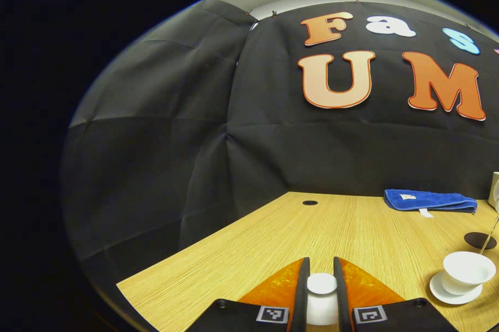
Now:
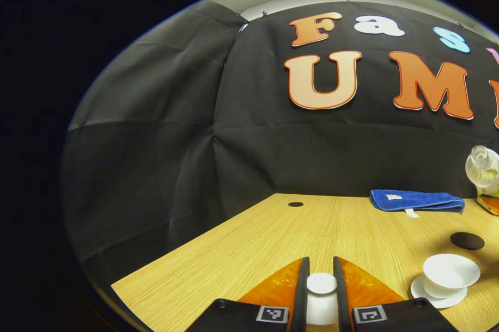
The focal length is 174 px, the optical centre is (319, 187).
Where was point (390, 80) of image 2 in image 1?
[404, 80]
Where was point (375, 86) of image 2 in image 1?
[389, 86]
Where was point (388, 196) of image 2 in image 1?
[402, 196]
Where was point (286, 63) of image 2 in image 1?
[299, 62]
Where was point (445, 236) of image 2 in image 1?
[459, 236]
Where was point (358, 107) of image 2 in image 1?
[372, 107]
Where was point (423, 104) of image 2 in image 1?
[437, 104]
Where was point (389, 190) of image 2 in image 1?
[402, 190]
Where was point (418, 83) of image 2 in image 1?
[431, 84]
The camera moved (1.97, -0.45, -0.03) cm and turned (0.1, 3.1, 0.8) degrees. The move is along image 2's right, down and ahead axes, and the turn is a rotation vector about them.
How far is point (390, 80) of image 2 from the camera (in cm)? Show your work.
In image 1: (404, 80)
Lens distortion: too large to triangulate
Depth ≈ 51.6 cm
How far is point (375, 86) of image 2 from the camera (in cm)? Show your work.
In image 1: (389, 86)
Lens distortion: too large to triangulate
Depth ≈ 54.2 cm
